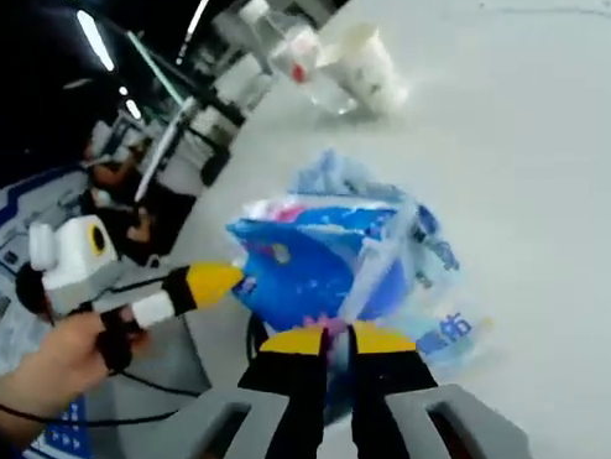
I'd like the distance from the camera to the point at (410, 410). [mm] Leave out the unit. 52
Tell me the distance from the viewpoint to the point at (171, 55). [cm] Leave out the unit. 329.1
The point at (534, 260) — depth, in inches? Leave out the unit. 4.0
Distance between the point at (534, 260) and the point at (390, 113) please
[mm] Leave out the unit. 196
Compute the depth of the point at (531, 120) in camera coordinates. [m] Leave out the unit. 0.123
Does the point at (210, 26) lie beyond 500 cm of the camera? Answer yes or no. No
